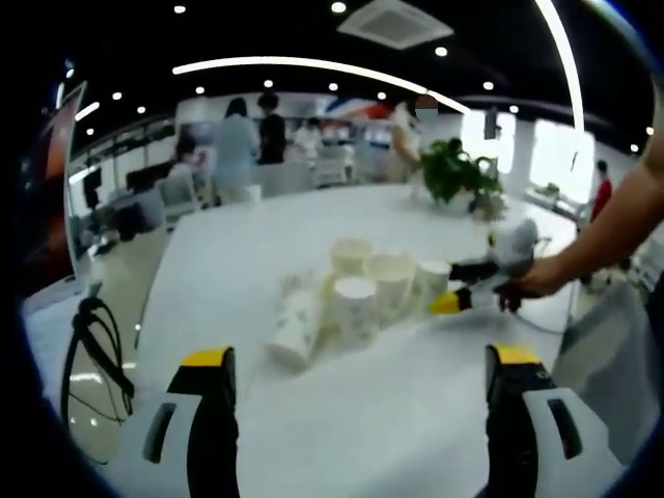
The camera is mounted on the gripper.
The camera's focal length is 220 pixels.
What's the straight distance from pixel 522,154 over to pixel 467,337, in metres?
Straight line: 5.726m.
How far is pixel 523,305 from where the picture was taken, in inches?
Close to 11.6in.
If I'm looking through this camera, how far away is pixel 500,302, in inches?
Depth: 10.9in.
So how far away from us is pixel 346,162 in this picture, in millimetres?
Maybe 2999mm.
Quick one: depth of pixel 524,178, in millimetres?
3859mm or so.
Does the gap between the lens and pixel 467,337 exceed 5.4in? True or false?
true
